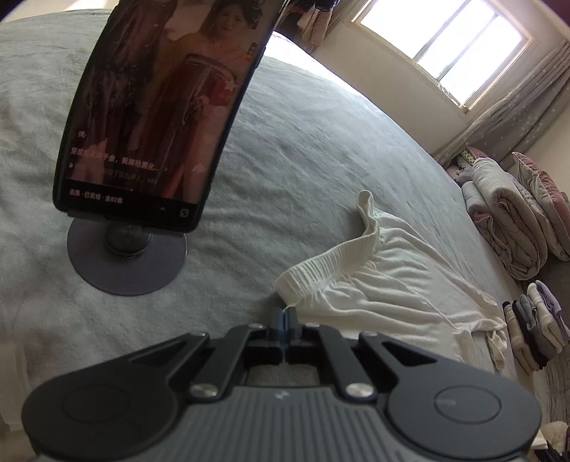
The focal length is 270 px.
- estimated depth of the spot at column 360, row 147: 53.5 centimetres
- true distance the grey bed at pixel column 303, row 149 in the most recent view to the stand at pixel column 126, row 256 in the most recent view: 29.0 centimetres
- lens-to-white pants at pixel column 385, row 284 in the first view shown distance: 25.5 centimetres
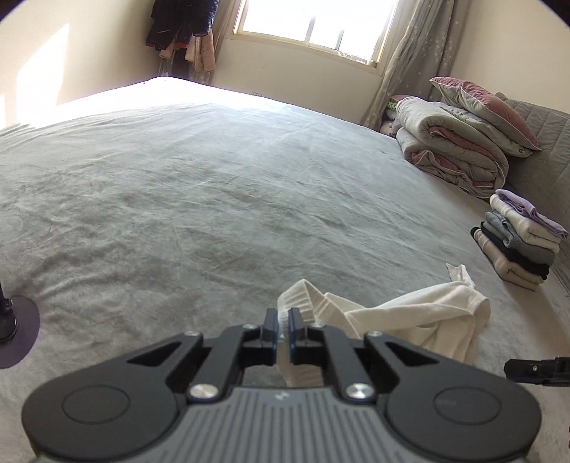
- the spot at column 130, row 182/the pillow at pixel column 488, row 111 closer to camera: The spot at column 130, row 182
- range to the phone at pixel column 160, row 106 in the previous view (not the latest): 9.3 centimetres
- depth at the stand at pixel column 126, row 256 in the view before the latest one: 15.2 centimetres
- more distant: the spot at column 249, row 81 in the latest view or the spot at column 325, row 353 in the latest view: The spot at column 249, row 81 in the latest view
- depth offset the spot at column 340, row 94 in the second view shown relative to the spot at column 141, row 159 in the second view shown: 169.5 centimetres
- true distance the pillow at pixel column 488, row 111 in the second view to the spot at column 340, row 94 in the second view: 167.9 centimetres
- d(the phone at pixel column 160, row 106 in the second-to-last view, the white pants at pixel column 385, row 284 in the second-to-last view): 24.5 centimetres
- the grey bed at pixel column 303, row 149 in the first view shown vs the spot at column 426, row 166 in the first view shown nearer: The grey bed at pixel column 303, row 149 in the first view shown
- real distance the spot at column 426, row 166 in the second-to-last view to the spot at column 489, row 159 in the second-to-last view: 63.3 centimetres
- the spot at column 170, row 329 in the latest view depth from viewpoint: 20.3 centimetres
